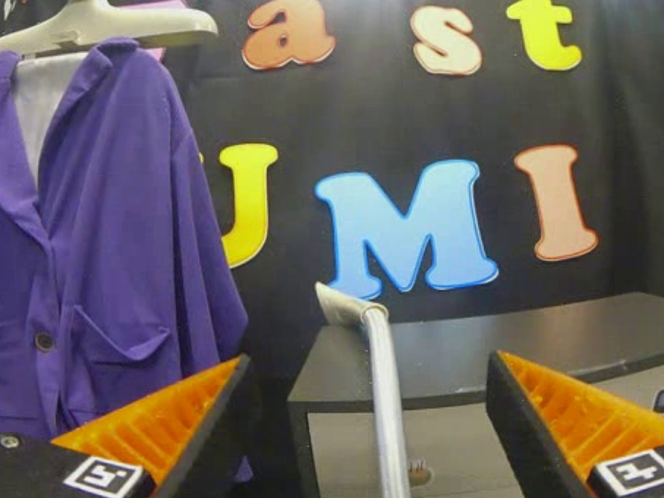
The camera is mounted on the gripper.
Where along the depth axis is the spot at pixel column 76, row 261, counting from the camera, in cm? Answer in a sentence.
From the viewpoint of this photo, the spot at pixel column 76, row 261 is 44.2 cm away.
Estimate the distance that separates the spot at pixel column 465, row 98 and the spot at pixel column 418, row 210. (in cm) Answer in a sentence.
A straight line from the spot at pixel column 465, row 98 to the spot at pixel column 418, row 210 would be 30.8 cm long.
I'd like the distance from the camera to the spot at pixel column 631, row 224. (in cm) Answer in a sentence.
From the lens, the spot at pixel column 631, row 224 is about 89.1 cm away.
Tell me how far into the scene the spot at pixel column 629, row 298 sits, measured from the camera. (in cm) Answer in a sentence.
The spot at pixel column 629, row 298 sits 63.3 cm from the camera.
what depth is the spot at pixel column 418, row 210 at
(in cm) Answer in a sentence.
The spot at pixel column 418, row 210 has a depth from the camera of 94.7 cm.
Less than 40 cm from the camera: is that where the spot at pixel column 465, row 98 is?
No
